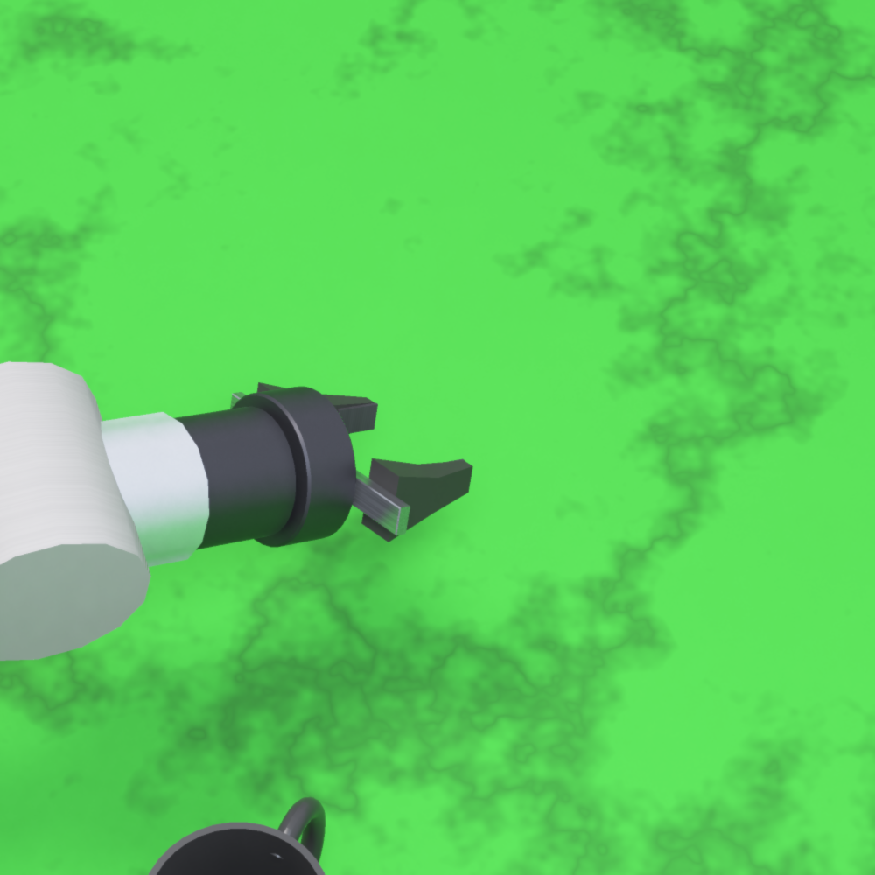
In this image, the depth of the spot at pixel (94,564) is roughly 3.7 feet.
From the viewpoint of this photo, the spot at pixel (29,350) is 4.7 feet away.
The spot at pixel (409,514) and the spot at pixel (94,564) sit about 0.5 feet from each other.
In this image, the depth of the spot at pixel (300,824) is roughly 3.9 feet.
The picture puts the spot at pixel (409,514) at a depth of 4.1 feet.
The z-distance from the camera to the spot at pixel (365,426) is 4.3 feet.
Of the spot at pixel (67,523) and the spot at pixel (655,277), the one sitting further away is the spot at pixel (655,277).
